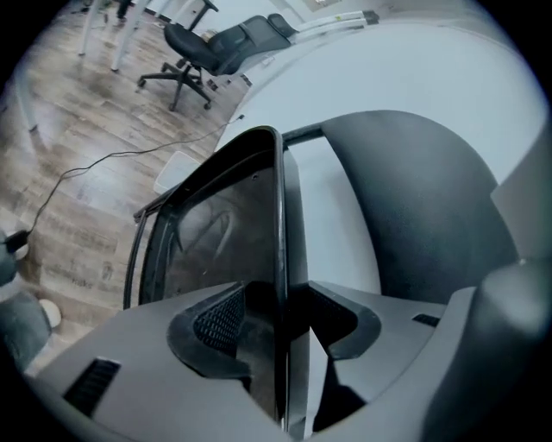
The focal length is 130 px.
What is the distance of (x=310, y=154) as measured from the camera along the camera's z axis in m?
0.275

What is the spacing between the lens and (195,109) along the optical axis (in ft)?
2.679

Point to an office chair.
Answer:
[203,48]

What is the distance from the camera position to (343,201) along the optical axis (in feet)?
0.657

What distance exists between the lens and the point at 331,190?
0.219 metres

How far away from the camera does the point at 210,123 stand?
91.9cm

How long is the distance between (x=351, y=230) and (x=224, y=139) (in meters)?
1.032

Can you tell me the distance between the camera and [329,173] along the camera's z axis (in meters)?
0.233

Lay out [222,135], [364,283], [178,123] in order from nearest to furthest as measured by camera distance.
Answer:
[364,283] → [178,123] → [222,135]

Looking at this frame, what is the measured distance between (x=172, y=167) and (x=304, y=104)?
0.716 metres

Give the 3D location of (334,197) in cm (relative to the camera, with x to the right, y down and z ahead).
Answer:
(10.1, -3.9, 21.3)

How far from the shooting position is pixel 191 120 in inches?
30.91

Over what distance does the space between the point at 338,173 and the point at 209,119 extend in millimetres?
1285

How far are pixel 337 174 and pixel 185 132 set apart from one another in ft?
3.565

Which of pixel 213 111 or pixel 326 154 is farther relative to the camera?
pixel 213 111

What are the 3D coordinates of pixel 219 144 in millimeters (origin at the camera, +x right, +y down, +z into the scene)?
(-442, -590, 891)

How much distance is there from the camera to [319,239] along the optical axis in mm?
205

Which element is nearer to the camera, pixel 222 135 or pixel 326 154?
pixel 326 154
